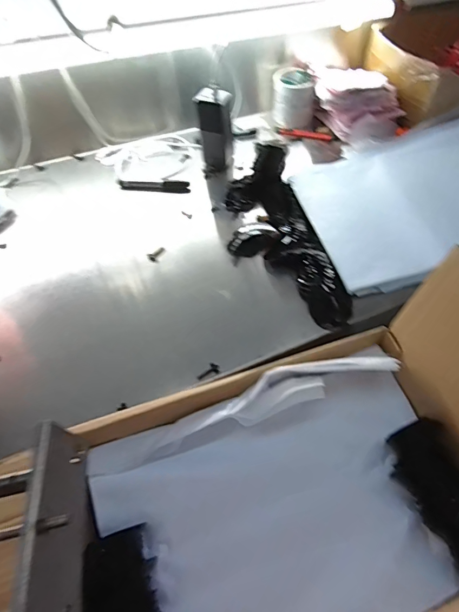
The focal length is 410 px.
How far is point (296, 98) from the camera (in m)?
0.861
